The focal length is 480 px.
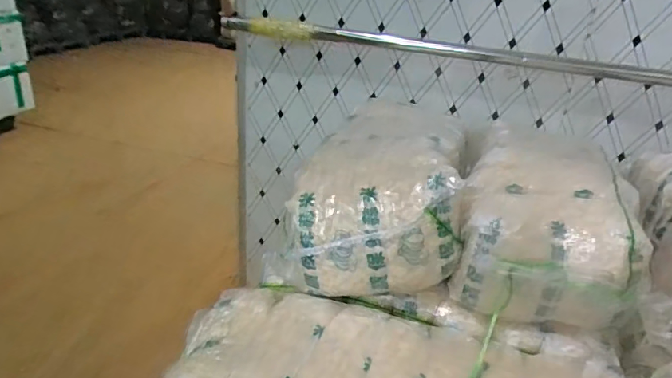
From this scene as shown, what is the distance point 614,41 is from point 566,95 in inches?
6.37

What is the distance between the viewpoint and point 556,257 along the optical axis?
2.348 feet

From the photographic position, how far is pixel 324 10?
129.6cm

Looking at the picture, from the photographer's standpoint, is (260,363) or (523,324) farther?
(523,324)

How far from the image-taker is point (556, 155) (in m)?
0.88

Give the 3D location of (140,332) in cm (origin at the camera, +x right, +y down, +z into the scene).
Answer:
(-74.2, 54.5, 182.3)

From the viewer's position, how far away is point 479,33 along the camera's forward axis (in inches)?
48.64

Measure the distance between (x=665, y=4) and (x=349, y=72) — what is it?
76.7cm

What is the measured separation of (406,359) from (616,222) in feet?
1.24

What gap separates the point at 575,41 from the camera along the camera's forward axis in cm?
118.5

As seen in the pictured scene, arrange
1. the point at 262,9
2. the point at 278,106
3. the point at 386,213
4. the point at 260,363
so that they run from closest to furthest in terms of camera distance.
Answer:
the point at 260,363 < the point at 386,213 < the point at 262,9 < the point at 278,106

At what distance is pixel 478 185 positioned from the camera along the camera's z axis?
80.3 centimetres

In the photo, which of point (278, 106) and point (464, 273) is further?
point (278, 106)

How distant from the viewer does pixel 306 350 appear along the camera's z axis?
2.263 ft

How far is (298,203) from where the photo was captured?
0.80 metres

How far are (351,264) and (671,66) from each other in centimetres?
96.7

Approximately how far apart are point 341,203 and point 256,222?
980 mm

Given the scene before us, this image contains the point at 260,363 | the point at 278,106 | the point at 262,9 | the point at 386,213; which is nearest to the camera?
the point at 260,363

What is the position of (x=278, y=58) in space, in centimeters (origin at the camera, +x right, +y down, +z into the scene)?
(-16.5, -37.6, 138.9)

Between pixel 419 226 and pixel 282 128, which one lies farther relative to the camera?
pixel 282 128

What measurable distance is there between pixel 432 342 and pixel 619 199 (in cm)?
37.9

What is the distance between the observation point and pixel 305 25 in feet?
4.10

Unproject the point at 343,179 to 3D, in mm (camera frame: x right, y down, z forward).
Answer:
(13, -17, 816)
